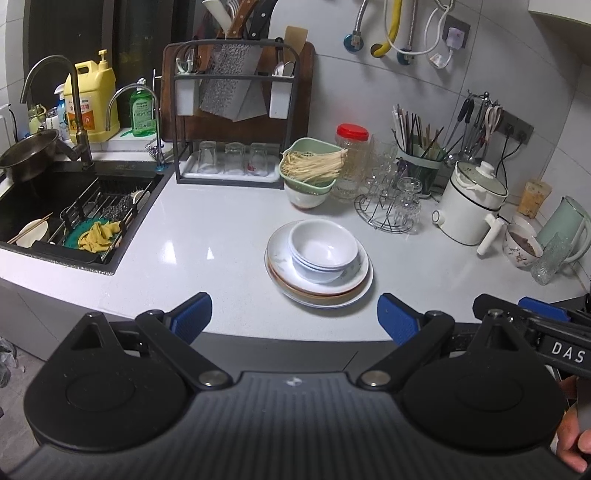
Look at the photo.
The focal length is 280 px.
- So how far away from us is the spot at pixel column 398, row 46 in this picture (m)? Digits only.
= 0.609
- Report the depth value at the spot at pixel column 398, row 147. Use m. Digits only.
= 0.736
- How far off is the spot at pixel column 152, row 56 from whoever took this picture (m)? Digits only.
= 0.711
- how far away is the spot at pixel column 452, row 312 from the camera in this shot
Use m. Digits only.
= 0.487
